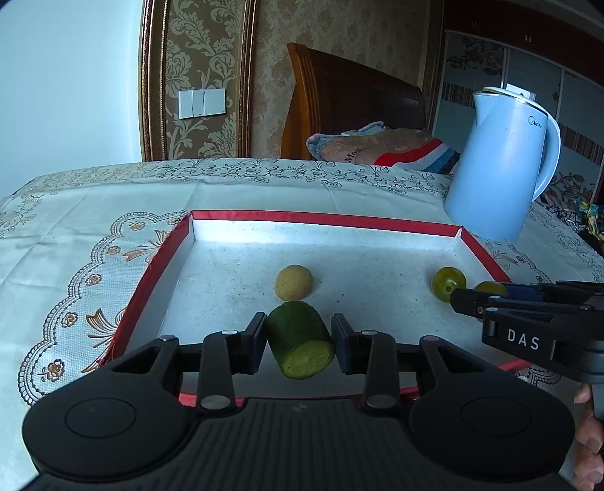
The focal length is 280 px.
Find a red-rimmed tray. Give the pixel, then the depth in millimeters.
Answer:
[325, 218], 290 millimeters

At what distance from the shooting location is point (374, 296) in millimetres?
241

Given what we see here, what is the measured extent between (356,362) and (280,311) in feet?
0.175

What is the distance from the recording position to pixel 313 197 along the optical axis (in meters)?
0.406

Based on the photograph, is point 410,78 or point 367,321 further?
point 410,78

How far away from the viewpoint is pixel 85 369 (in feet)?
0.476

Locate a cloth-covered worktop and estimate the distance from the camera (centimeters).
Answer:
(113, 212), 33.0 centimeters

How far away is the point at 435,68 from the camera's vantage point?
2.334m

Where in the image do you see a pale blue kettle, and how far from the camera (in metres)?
[502,166], 0.321 metres

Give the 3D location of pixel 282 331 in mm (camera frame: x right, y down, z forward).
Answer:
(-8, 38, 131)

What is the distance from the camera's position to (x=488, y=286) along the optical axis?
0.176 m

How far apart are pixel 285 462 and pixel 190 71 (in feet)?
3.052

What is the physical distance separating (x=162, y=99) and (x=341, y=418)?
2.865 feet

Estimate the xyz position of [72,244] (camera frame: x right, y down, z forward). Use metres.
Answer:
(-0.272, -0.008, 0.261)

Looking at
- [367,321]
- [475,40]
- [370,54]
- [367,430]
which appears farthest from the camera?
[475,40]

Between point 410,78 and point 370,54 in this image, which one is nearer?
point 370,54

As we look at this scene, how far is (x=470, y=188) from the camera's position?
0.367m

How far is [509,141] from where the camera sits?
0.987 ft

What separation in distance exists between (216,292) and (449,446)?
212 mm

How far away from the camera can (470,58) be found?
2373mm
